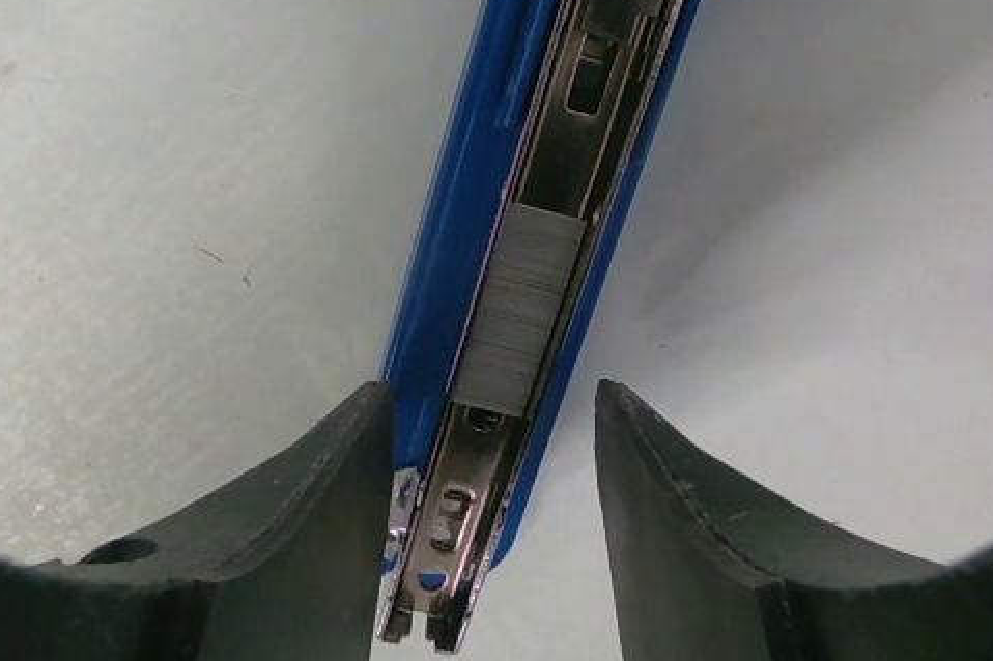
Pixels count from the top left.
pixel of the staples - [521, 311]
